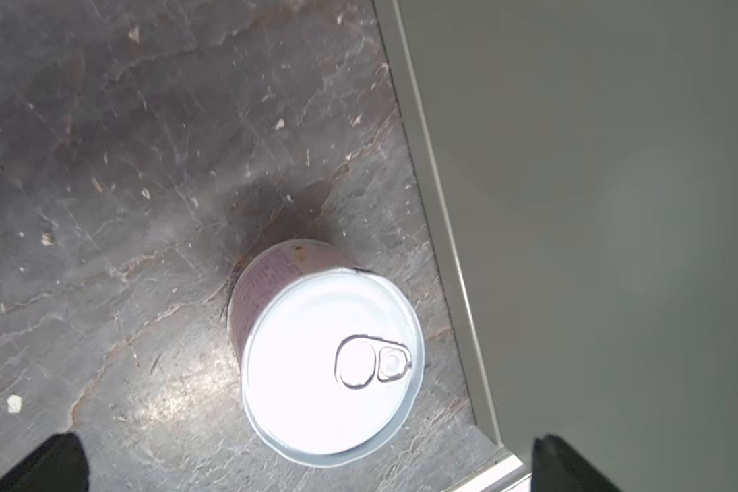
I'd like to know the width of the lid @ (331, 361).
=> Around 2.9 in, I'd say.
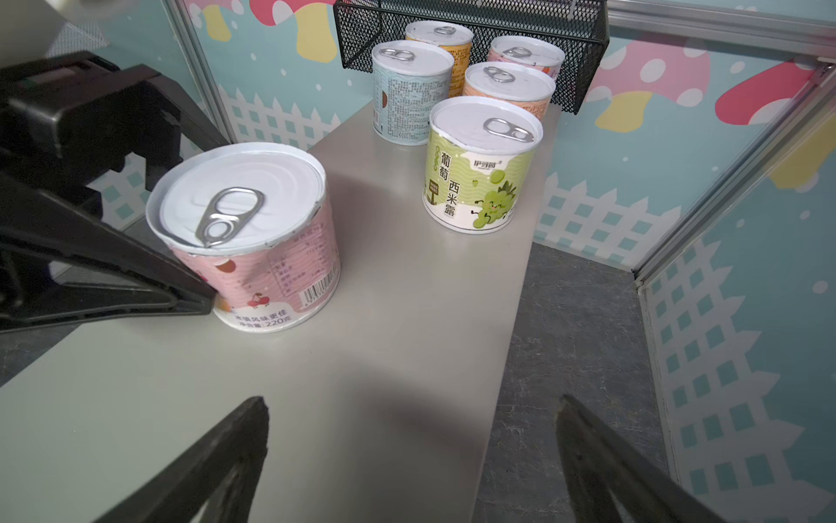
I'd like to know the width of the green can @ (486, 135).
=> Around 2.6 in, I'd say.
